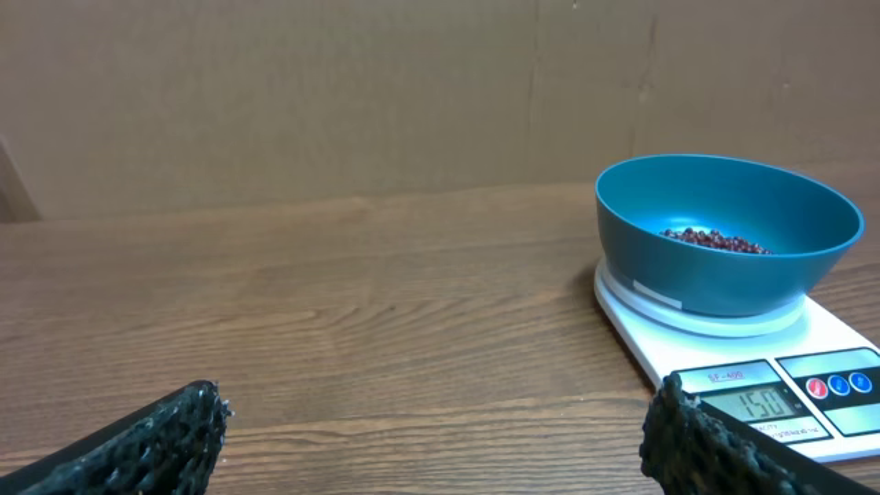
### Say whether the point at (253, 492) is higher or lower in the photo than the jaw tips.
The point at (253, 492) is lower in the photo.

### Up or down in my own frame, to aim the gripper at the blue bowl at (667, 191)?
Move the gripper down.

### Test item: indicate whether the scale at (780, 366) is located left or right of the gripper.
Right!

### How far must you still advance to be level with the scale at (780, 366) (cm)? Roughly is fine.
Roughly 15 centimeters.

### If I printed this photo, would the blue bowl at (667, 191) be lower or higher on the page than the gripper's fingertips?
The blue bowl at (667, 191) is higher in the photo.

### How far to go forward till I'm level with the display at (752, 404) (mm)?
Approx. 128 millimeters.

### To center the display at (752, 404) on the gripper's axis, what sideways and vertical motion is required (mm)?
Move the gripper 188 millimeters right and 130 millimeters down.

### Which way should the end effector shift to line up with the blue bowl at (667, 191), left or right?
right

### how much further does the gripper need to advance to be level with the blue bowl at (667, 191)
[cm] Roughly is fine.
Around 31 centimeters forward.

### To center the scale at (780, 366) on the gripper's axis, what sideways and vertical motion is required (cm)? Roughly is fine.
To center the scale at (780, 366) on the tool axis, the gripper moves 22 centimeters right and 12 centimeters down.

